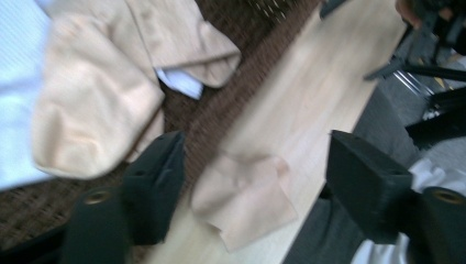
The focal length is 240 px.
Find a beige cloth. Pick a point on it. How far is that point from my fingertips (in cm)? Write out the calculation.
Where the fingertips would meet: at (253, 148), depth ≈ 11.4 cm
Beige cloth: at (240, 200), depth ≈ 25.9 cm
Forward = object depth - fingertip depth = 25.9 - 11.4 = 14.5 cm
Right of the fingertips ≈ -0.2 cm
Down from the fingertips ≈ 6.7 cm
Distance = sqrt(forward^2 + right^2 + down^2) = sqrt(14.5^2 + (-0.2)^2 + 6.7^2) = 16.0 cm
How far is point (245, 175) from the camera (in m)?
0.264
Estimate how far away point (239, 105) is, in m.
0.151
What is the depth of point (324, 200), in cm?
40.8
